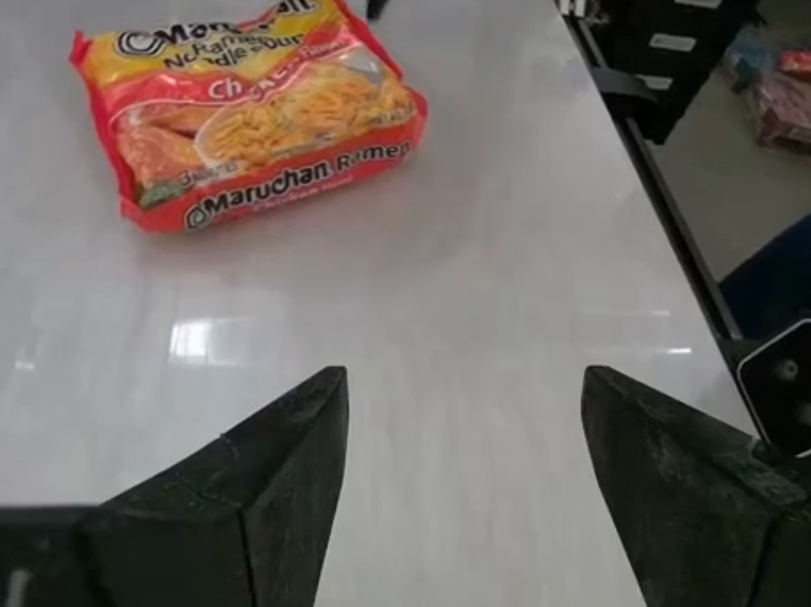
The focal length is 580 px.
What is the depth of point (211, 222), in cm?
22.8
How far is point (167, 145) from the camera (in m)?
0.22
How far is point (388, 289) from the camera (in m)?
0.23
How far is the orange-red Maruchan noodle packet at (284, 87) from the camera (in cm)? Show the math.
Real size ≈ 12.6 cm
Endpoints: (102, 141), (388, 57)
Size in pixels = √((388 − 102)² + (141 − 57)²) = 298 px
Depth = focal length × real size / size in pixels = 580 × 12.6 / 298 = 24.5 cm
